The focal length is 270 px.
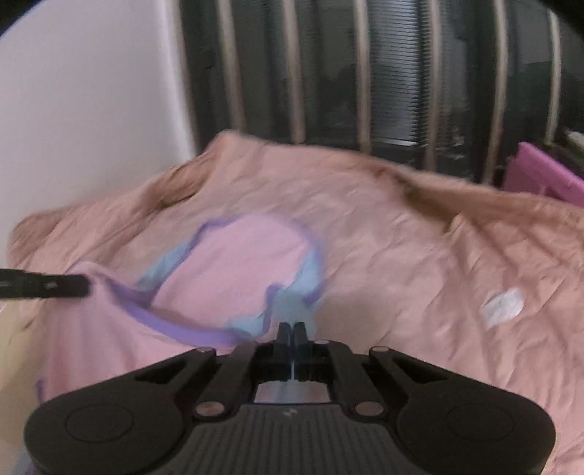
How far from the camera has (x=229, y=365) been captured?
0.08 meters

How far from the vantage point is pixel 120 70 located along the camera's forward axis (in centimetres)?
39.8

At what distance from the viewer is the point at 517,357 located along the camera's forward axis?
141 millimetres

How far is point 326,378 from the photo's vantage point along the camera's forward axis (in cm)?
9.2

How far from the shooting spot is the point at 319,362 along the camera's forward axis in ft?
0.31

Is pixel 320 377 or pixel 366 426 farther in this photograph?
pixel 320 377

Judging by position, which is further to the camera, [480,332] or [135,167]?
[135,167]

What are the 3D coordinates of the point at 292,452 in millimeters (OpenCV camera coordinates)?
(0, 35, 43)

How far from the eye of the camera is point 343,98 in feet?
1.82

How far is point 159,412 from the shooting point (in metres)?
0.05

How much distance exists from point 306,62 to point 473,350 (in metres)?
0.64

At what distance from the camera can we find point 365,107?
0.55 metres

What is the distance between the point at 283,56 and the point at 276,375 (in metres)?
0.67

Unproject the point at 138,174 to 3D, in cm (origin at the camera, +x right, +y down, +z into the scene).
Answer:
(-37.0, -21.6, 54.7)

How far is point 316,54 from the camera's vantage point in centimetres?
48.8

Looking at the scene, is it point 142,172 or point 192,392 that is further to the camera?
point 142,172

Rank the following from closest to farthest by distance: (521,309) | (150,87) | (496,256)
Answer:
(521,309), (496,256), (150,87)

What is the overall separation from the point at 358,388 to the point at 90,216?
0.53 m

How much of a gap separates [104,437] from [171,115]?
29.44 inches

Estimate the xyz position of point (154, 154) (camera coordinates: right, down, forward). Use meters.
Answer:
(-0.347, -0.276, 0.575)

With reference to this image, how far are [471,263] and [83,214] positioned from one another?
613mm

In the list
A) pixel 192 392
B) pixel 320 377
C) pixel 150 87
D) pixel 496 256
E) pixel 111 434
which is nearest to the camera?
pixel 111 434

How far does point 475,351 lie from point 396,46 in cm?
62.3
